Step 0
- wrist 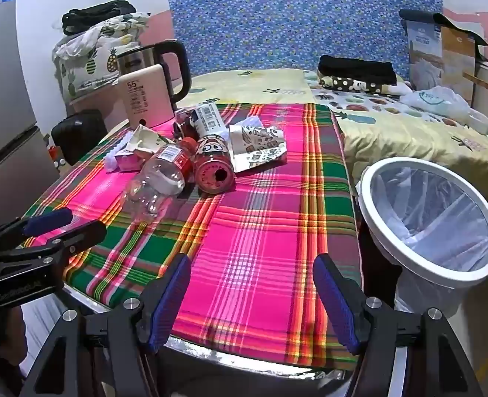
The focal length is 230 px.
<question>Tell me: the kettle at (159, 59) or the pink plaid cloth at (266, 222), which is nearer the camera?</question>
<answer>the pink plaid cloth</answer>
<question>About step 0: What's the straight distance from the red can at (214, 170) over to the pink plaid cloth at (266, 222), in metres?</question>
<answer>0.089 metres</answer>
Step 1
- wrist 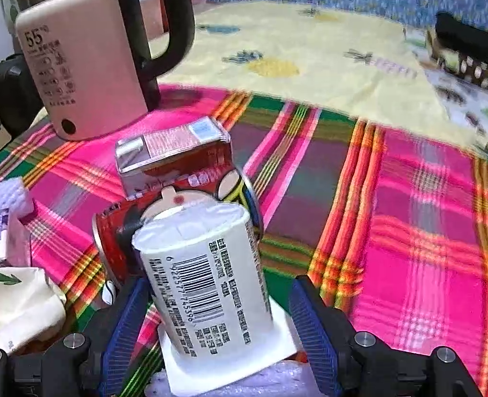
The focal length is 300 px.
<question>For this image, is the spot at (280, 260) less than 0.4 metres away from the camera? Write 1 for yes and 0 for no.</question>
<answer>1</answer>
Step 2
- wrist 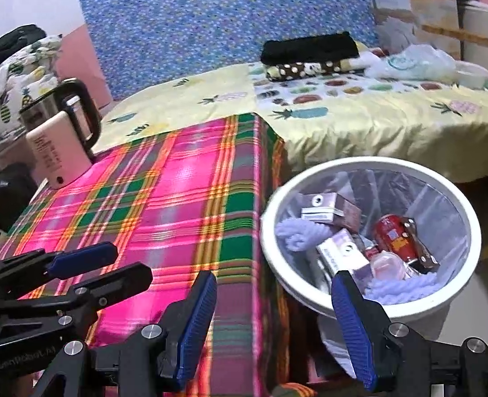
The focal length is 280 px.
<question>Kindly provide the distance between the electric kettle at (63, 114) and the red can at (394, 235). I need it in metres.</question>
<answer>0.682 metres</answer>
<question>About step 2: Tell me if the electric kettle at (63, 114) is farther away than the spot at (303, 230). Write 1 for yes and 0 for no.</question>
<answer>1</answer>
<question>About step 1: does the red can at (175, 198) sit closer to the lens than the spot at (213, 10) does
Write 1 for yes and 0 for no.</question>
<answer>1</answer>
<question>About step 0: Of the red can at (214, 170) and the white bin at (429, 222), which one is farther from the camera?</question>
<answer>the white bin</answer>
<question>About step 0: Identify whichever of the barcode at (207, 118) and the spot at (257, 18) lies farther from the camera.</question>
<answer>the spot at (257, 18)</answer>
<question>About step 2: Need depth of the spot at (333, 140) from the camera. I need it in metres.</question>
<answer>0.622 metres</answer>
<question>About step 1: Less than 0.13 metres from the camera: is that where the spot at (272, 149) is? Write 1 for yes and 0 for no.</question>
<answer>0</answer>
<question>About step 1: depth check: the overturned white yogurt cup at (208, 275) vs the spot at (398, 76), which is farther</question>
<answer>the spot at (398, 76)</answer>
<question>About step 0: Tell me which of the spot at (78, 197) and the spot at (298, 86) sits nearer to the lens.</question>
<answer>the spot at (78, 197)</answer>
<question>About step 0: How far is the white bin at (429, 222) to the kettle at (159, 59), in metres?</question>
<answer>0.709 metres</answer>
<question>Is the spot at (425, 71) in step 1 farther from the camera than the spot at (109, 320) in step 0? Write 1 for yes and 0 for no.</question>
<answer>1</answer>
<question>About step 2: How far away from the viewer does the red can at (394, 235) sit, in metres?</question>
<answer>0.321 metres</answer>
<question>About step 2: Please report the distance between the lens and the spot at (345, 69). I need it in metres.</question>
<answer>1.021 metres</answer>
